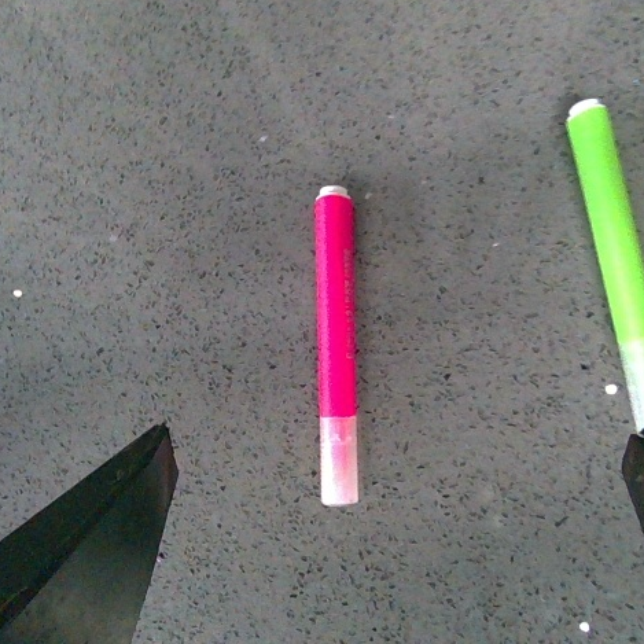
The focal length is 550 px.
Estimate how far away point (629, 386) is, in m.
0.20
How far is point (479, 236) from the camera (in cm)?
22.7
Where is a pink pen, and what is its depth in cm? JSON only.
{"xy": [335, 217], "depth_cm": 22.8}
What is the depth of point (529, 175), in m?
0.23
